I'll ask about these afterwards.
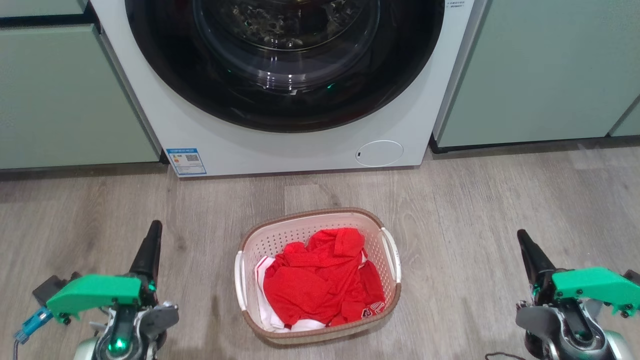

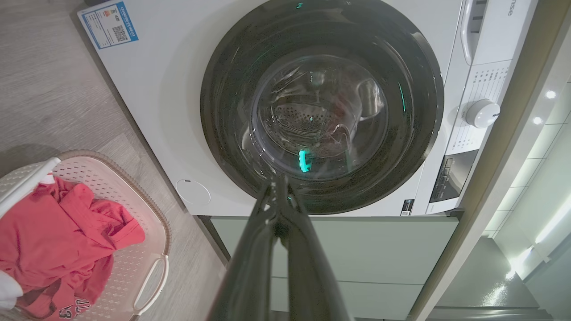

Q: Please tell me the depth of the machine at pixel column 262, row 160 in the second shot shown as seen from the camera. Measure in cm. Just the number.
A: 53.1
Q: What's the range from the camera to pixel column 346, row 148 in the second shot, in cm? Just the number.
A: 50.6
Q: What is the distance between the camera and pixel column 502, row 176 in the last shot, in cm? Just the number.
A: 51.3
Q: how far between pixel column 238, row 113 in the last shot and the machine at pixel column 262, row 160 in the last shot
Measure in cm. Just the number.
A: 12.9
